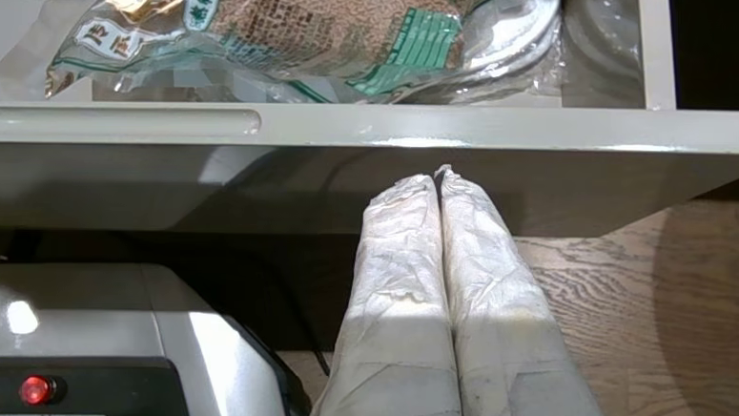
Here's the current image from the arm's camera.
Pick the farther one: the surface at (317, 118) or the surface at (702, 257). -> surface at (702, 257)
How much larger is the depth of the surface at (704, 240) than that of the surface at (341, 200) (cm)? Just the number. -> 54.6
Figure out the depth difference between the surface at (656, 299) and the closer surface at (313, 185)
Use cm. Just the number. -> 54.8
Give the depth of the surface at (734, 231) relative to the camera. Use cm. Just the number. -> 80.1
Judging from the image, how far is the surface at (313, 185) from the surface at (341, 200) (cm)? Just the number. -> 2.2
Give me the direct distance from the surface at (656, 299) to the surface at (704, 240). Use cm. Just the number. -> 10.3
